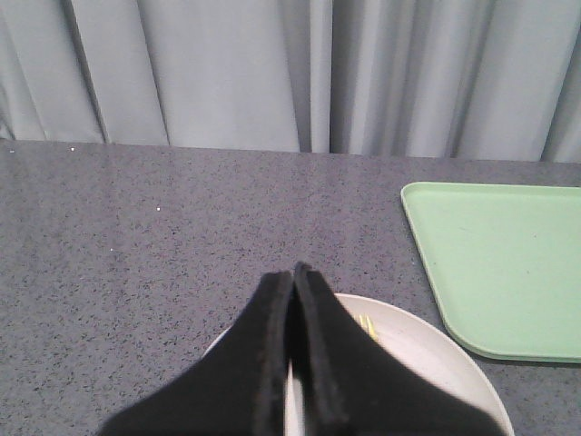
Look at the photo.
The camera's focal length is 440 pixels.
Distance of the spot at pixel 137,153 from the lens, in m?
0.642 m
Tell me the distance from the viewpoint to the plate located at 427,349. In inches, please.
13.0 in
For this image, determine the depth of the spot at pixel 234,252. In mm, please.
447 mm
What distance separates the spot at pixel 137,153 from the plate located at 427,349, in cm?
48.1 cm
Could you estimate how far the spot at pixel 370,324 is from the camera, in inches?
13.8 in
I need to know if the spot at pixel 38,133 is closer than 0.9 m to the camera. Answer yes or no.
Yes
